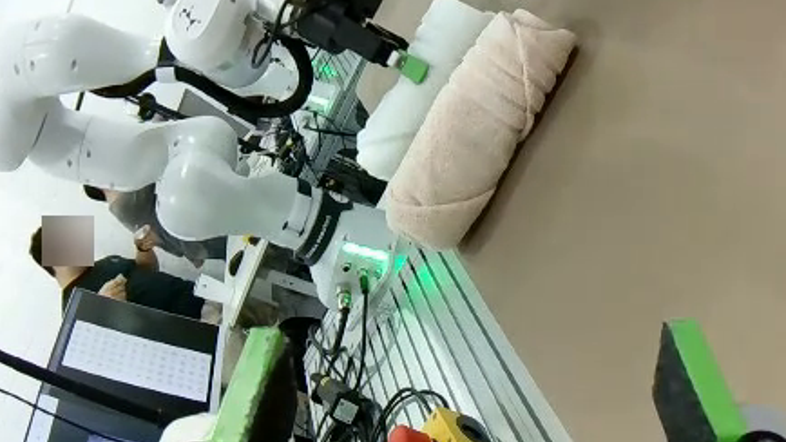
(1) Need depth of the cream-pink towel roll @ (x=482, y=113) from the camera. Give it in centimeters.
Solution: In this image, the depth of the cream-pink towel roll @ (x=482, y=113) is roughly 53.4 centimeters.
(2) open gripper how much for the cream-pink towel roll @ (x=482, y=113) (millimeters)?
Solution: The cream-pink towel roll @ (x=482, y=113) is approximately 78 millimeters in width.
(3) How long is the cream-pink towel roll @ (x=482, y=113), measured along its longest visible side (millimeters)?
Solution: Lengthwise, the cream-pink towel roll @ (x=482, y=113) comes in at around 212 millimeters.
